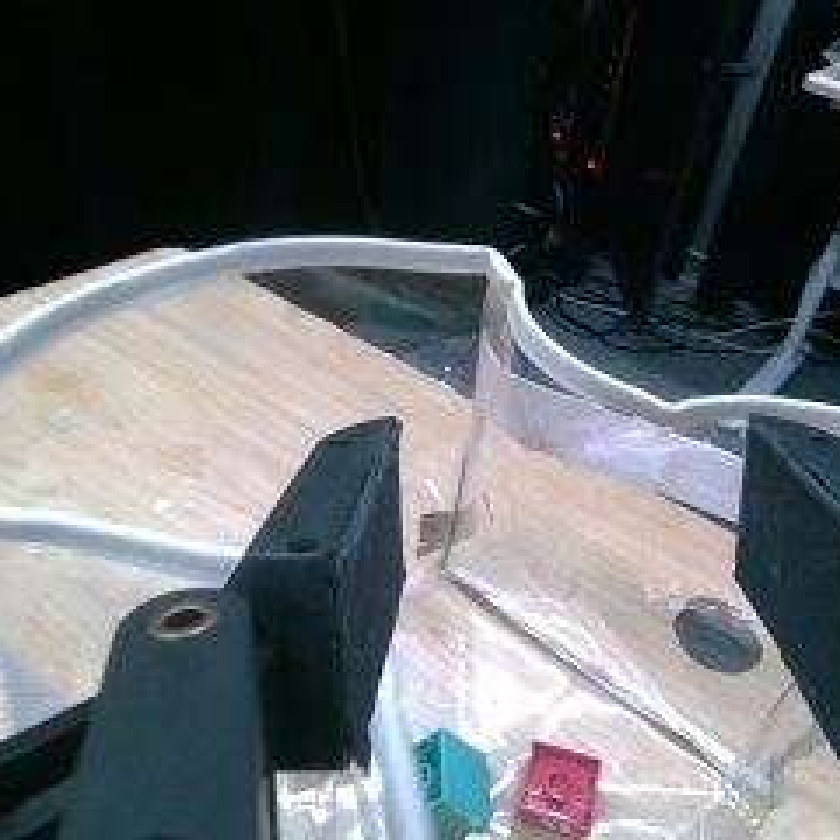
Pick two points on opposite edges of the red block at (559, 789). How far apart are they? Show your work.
Real size ~ 3.2 cm
Endpoints: (523, 780), (598, 799)
Size in the image = sqrt((598 - 523)**2 + (799 - 780)**2) = 77 px
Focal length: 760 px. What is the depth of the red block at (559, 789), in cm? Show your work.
Depth = focal length * real size / size in the image = 760 * 3.2 / 77 = 31.6 cm
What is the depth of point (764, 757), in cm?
33.7
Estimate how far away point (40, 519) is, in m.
0.149
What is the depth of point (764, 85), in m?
1.718
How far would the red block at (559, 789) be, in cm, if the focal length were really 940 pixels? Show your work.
Depth = focal length * real size / size in the image = 940 * 3.2 / 77 = 39.1 cm
